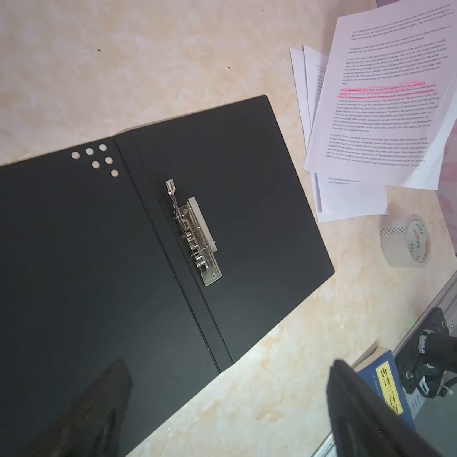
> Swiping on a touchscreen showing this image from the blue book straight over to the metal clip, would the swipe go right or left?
left
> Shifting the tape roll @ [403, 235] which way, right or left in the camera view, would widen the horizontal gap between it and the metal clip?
right
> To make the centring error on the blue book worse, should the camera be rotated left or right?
left
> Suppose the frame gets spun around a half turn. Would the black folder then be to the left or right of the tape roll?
right
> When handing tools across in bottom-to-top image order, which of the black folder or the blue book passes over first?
the blue book
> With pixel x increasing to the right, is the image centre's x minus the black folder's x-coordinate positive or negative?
positive
